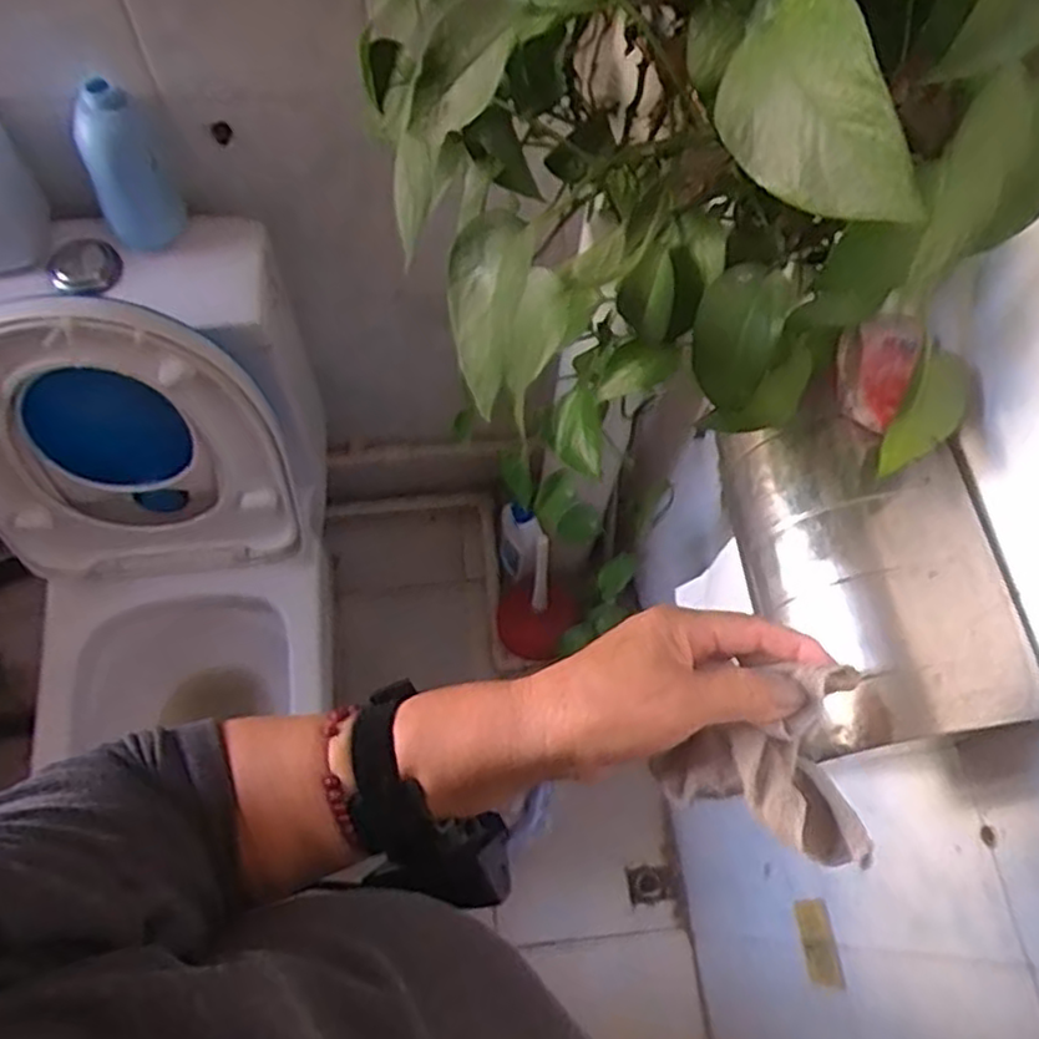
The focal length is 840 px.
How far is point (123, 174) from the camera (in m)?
0.824
